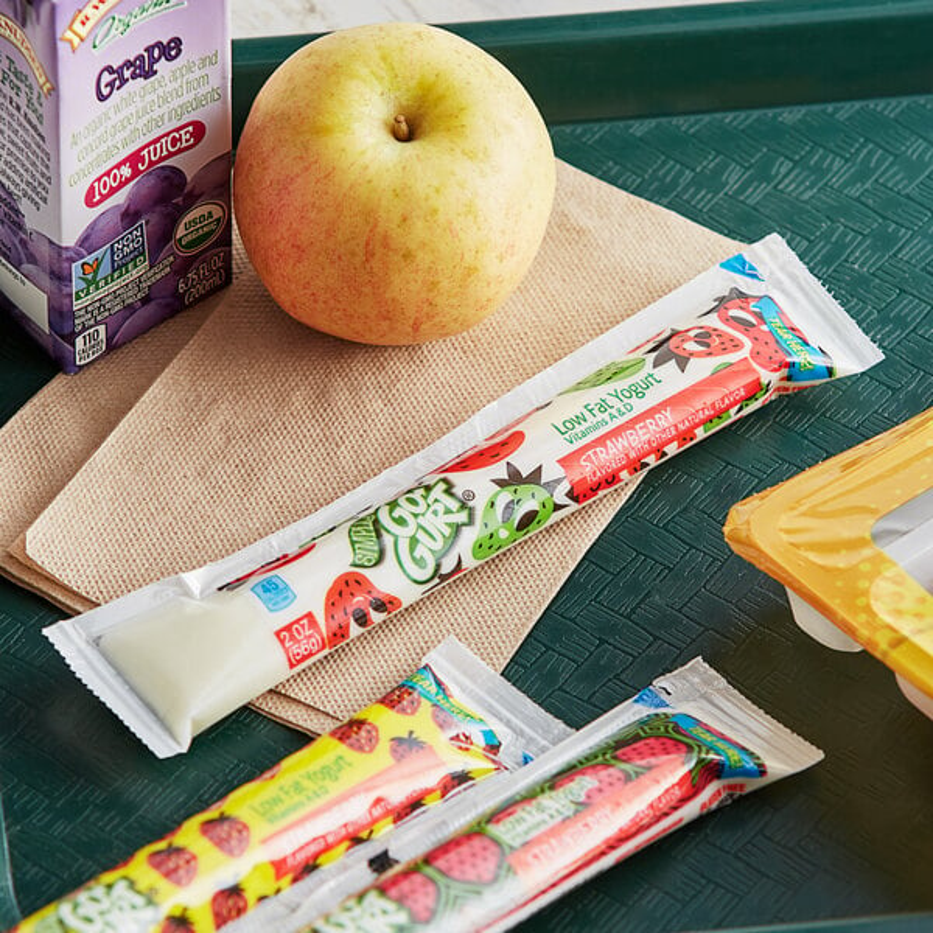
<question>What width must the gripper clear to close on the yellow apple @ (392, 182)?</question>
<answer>7.5 centimetres.</answer>
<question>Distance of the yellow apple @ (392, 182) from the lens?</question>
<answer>57.3 centimetres.</answer>
